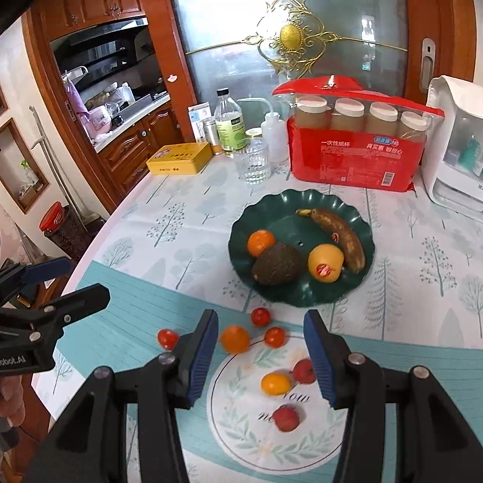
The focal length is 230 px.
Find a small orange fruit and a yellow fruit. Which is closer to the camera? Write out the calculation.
Small orange fruit: at (234, 339), depth ≈ 27.7 cm
Yellow fruit: at (275, 383), depth ≈ 24.3 cm
Comparison: 24.3 < 27.7
Closer: yellow fruit
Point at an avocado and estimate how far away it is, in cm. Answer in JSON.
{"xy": [276, 265], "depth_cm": 30.5}
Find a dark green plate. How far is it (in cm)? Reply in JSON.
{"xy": [260, 208], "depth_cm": 43.0}
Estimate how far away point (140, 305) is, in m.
0.358
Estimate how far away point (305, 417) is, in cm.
23.3
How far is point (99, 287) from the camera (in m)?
0.124
